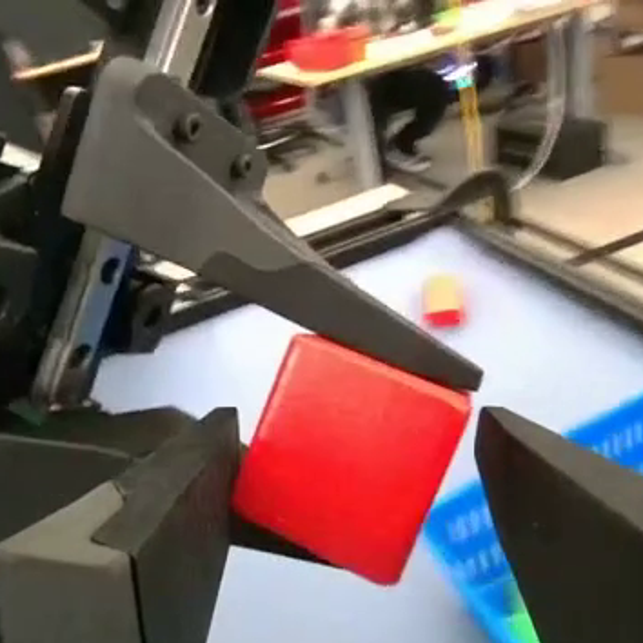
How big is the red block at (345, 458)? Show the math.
True span ≈ 3.3 cm
Edges: (308, 547), (386, 365)
Span in pixels = sqrt((386 - 308)^2 + (547 - 365)^2) = 198 px
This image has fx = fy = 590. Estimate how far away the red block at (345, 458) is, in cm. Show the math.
Distance = focal length * true span / span in pixels = 590 * 3.3 / 198 = 9.8 cm
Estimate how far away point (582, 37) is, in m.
2.580
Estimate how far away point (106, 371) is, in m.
0.482
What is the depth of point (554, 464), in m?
0.079
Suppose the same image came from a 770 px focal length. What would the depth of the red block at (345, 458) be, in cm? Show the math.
Distance = focal length * true span / span in pixels = 770 * 3.3 / 198 = 12.8 cm
